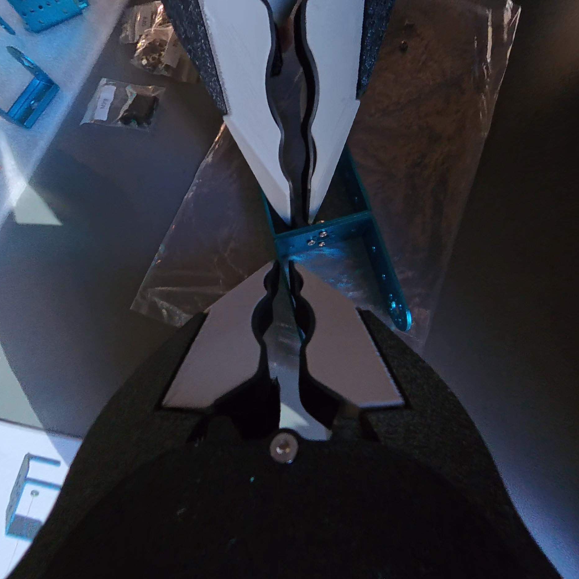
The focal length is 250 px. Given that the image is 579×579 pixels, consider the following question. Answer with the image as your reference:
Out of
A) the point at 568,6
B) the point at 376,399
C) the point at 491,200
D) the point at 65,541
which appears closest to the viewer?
the point at 65,541

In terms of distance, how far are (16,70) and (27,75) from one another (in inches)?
0.54

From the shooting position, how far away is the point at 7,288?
0.169 metres

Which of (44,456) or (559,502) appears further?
(44,456)

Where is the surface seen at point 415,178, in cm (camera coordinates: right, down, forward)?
(8.3, -7.3, 16.3)

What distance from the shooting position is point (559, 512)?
0.406ft

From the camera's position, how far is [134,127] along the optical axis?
0.187 metres

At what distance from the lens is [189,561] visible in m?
0.039

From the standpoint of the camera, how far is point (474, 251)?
0.151m

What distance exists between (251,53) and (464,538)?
0.506 feet

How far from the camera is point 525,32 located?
0.580 feet

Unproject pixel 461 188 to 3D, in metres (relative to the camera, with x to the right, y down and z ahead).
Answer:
(0.111, -0.065, 0.159)

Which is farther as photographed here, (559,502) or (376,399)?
(559,502)

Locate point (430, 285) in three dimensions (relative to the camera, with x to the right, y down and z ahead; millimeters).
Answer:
(84, -3, 149)

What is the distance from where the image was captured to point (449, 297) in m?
0.147

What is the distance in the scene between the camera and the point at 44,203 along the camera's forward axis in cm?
18.0

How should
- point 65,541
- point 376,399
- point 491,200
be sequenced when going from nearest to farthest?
point 65,541, point 376,399, point 491,200

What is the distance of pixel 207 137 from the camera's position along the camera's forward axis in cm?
18.1

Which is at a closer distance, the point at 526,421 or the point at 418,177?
the point at 526,421

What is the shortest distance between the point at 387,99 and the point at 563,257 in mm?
151

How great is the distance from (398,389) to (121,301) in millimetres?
169

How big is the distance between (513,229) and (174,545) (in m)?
0.206

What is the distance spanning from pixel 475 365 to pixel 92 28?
1.262 ft
